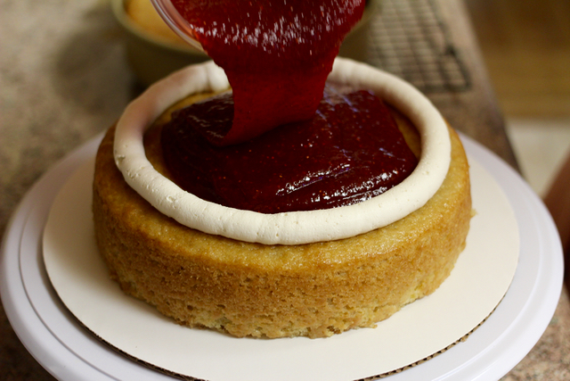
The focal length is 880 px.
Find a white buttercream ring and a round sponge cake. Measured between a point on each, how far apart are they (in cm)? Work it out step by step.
White buttercream ring: pixel (282, 221), depth ~ 45.6 cm
Round sponge cake: pixel (277, 269), depth ~ 45.4 cm
Gap across the image ~ 2.5 cm
Depth gap = 45.6 - 45.4 = 0.2 cm
Total distance = sqrt(gap across the image**2 + depth gap**2) = sqrt(2.5**2 + 0.2**2) = 2.5 cm
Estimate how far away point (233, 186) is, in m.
0.479
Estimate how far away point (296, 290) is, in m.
0.460
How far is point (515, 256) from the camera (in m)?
0.513
